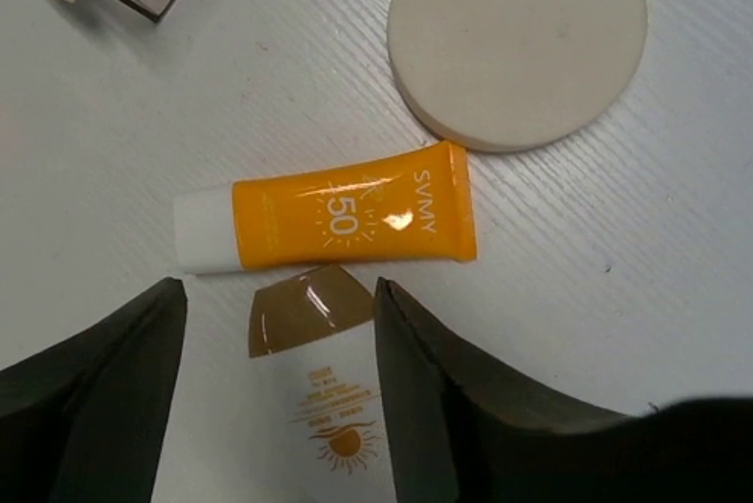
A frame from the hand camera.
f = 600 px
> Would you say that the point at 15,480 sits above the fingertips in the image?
no
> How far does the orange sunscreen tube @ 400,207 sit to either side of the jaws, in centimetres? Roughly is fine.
4 centimetres to the right
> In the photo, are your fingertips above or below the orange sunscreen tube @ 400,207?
below
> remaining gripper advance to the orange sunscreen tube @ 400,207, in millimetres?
~64 millimetres
